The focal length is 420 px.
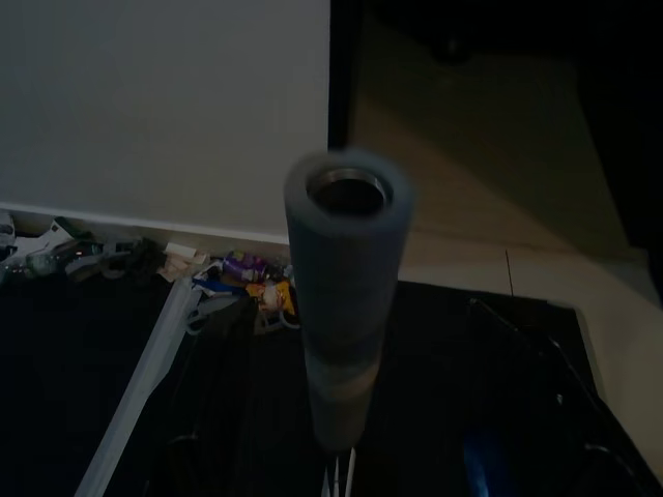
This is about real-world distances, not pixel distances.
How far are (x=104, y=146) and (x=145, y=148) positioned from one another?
0.053 meters

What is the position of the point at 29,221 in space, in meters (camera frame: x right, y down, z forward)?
(-0.470, -0.039, 0.646)

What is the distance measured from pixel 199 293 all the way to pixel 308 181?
58.5cm

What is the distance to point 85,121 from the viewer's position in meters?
0.484

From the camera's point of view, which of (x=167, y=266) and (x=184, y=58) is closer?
(x=184, y=58)

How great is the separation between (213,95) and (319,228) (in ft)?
1.356

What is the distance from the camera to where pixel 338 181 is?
0.080 metres

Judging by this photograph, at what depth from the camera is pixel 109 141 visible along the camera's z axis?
505 millimetres

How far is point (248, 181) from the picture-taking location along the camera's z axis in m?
0.532

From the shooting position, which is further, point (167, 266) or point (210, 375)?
point (167, 266)

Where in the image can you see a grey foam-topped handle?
(346, 280)

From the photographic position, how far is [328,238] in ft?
0.233

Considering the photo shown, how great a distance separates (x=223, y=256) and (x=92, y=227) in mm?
201

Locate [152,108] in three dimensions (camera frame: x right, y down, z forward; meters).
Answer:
(-0.198, -0.150, 0.457)

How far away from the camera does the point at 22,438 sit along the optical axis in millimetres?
506

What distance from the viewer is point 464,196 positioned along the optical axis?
2.562ft

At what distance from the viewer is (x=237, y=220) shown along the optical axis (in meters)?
0.596

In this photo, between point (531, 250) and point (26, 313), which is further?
point (531, 250)
